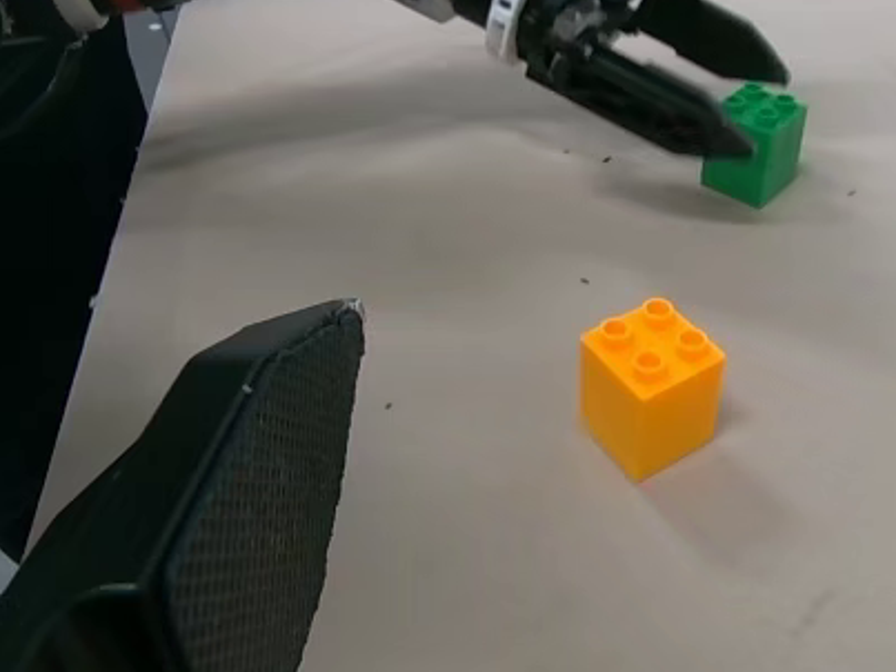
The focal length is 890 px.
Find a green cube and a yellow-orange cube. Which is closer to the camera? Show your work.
Green cube: at (763, 139), depth ≈ 35.6 cm
Yellow-orange cube: at (652, 388), depth ≈ 24.2 cm
Compare the depths: 24.2 < 35.6
Answer: yellow-orange cube
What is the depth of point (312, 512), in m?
0.084
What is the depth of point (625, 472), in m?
0.268
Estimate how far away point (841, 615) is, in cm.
23.5
